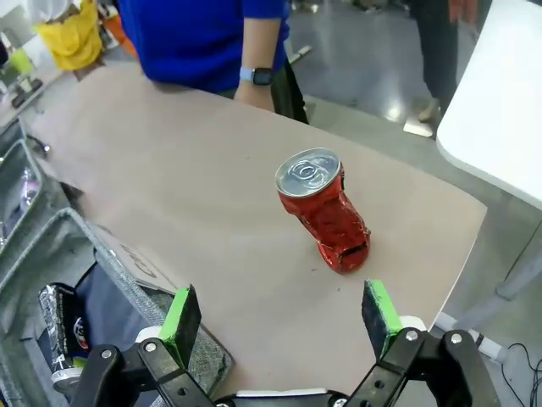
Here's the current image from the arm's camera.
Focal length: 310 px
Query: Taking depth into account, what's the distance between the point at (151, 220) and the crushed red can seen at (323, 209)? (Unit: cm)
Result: about 26.4cm
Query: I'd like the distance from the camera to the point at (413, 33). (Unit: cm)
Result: about 210.8cm
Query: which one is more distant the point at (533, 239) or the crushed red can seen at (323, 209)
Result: the point at (533, 239)
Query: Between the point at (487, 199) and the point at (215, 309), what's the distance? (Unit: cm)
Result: about 137.1cm
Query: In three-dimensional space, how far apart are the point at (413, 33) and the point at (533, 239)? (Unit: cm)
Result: about 196.9cm
